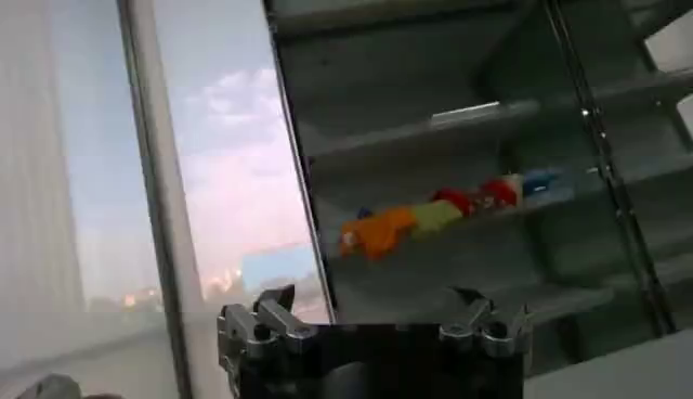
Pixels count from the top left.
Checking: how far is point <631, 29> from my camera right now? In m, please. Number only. 1.668
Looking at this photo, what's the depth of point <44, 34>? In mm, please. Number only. 1756
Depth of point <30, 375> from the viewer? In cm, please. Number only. 152.2
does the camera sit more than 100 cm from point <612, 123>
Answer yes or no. Yes.
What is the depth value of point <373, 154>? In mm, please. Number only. 1367
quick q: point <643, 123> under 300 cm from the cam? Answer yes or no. Yes.
